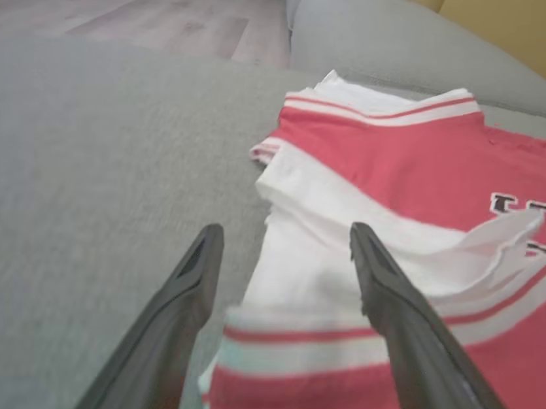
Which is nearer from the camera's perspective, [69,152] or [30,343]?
[30,343]

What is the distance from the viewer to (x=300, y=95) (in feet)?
0.835

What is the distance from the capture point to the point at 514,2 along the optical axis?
35.90 inches

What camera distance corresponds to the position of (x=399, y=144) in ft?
0.764

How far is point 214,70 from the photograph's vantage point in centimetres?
31.0

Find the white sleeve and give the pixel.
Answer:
(318, 266)

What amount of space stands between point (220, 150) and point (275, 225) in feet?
0.230

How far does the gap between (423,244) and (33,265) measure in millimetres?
174

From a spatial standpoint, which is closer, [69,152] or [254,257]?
[254,257]

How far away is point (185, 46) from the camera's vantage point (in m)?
1.474

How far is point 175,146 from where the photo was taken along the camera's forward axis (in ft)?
0.659

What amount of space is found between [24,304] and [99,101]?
0.529 ft

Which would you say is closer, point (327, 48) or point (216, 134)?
point (216, 134)

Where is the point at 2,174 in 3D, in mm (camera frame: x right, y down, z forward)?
(-140, -15, 167)

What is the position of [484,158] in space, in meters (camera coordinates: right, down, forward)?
(0.161, -0.035, 0.236)

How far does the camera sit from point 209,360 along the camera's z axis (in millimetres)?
117

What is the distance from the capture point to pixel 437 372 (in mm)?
59

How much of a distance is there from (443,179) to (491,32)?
1124 mm
